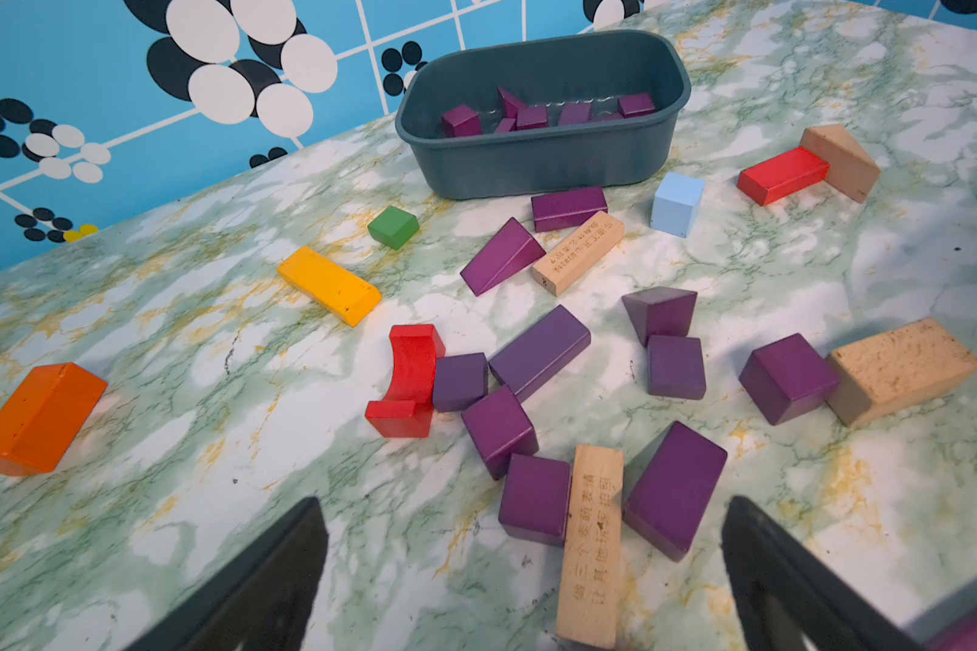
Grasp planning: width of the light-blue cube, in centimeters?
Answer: 3.0 cm
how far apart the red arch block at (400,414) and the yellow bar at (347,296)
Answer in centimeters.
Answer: 11.5 cm
